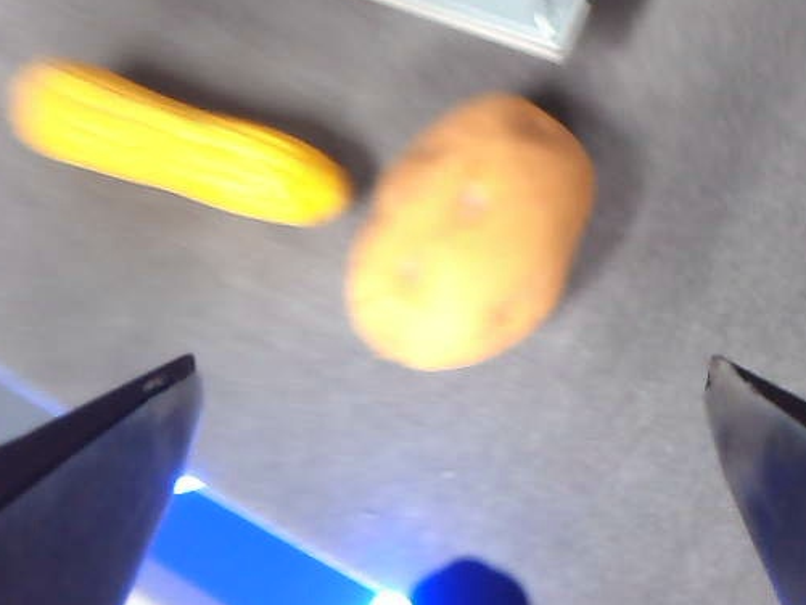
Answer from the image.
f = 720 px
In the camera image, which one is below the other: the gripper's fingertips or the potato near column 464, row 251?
The gripper's fingertips
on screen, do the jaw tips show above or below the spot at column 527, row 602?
Above
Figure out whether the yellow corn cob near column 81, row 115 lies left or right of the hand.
Left
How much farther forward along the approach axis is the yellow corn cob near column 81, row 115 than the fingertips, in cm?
15 cm
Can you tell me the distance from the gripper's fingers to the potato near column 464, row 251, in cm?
8 cm
